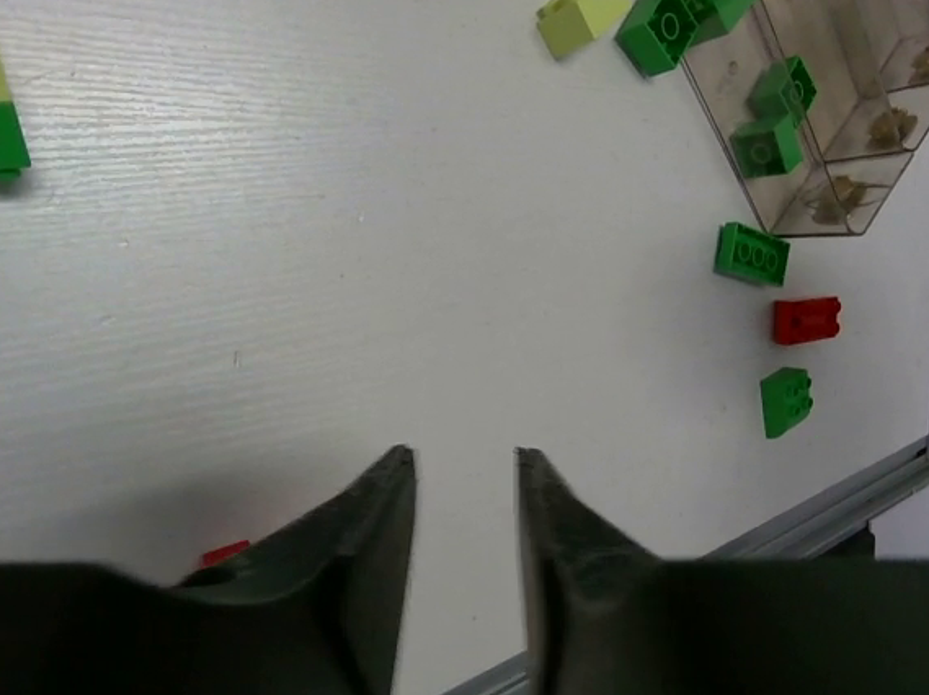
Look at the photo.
**Pulling the red lego at column 807, row 318 toward the side edge of the photo it's farthest from: left or right?
A) left
B) right**
A

**After flipping this image so top swaps with bottom, is the red lego at column 807, row 318 on the left or right?
A) left
B) right**
B

**If pixel rows were numbered from the bottom of the photo upward, which of the green brick at column 750, row 253 or the green lego at column 786, row 390 would sit on a lower-numbered row?
A) the green brick
B) the green lego**
B

